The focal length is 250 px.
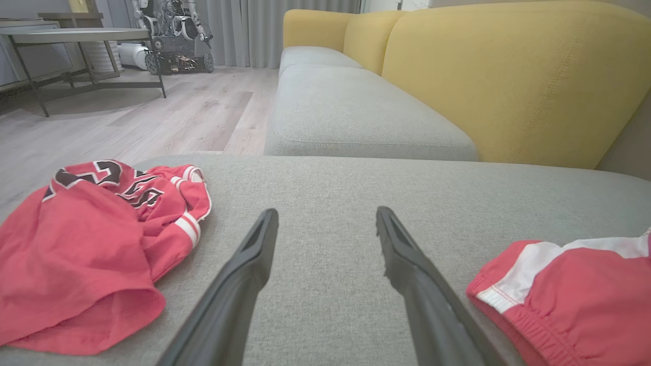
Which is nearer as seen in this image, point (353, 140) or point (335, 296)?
point (335, 296)

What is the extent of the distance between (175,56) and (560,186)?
11.043ft

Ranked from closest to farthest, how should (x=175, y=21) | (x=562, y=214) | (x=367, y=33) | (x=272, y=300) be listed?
(x=272, y=300) < (x=562, y=214) < (x=367, y=33) < (x=175, y=21)

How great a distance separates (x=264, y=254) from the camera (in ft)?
0.275

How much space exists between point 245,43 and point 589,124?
143.35 inches

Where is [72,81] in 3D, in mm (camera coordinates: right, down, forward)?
(-2224, -995, 2059)

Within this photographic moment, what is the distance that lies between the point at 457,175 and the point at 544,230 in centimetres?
14.1

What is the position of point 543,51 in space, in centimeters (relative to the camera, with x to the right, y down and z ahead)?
(49.2, -32.2, 53.2)

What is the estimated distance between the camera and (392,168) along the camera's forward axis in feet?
1.352

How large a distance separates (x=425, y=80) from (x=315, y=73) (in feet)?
1.569

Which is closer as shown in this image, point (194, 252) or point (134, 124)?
point (194, 252)

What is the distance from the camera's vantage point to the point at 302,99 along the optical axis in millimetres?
773

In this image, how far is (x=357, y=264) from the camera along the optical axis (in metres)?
0.231

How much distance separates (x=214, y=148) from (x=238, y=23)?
2.726 m

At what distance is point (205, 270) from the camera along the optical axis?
21.7 cm

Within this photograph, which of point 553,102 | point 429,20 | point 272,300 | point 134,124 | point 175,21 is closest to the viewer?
point 272,300

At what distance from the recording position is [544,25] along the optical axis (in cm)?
53.7

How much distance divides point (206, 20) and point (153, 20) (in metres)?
0.598

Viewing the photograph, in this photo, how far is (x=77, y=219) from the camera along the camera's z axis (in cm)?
19.5

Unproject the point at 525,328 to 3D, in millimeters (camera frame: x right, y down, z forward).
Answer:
(134, 90, 160)

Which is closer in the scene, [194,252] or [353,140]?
[194,252]

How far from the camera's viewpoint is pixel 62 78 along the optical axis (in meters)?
1.950

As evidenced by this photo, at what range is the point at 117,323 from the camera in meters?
0.159
